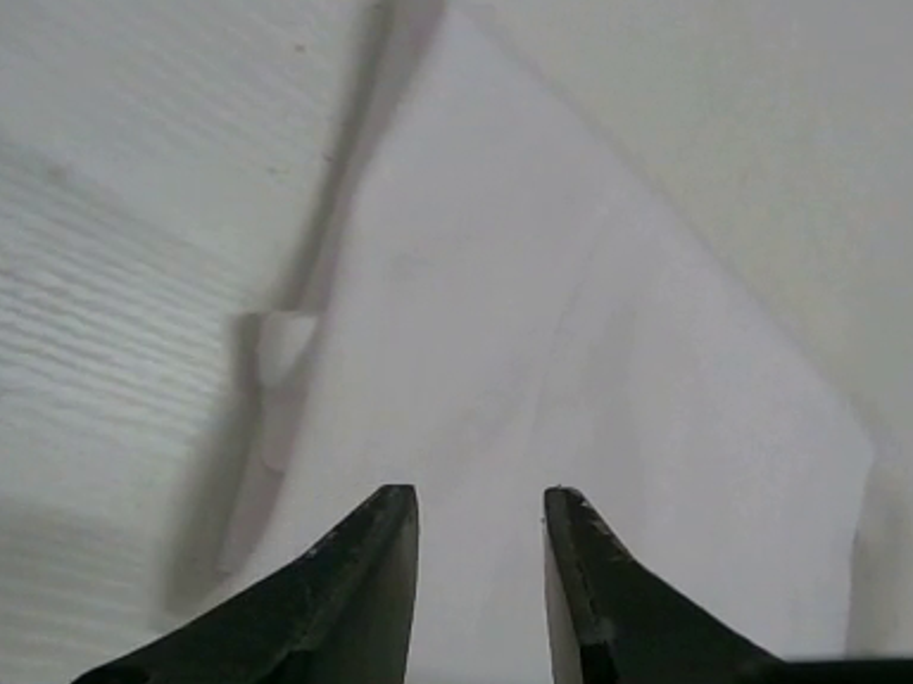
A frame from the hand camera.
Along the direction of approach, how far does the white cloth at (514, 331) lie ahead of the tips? 104 millimetres
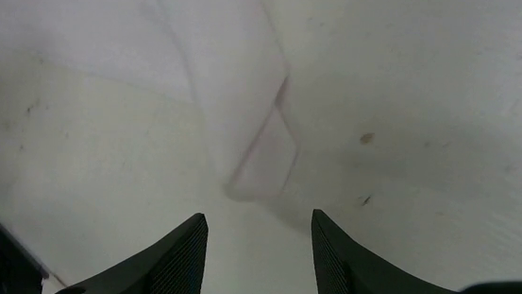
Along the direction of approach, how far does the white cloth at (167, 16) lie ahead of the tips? 117 millimetres
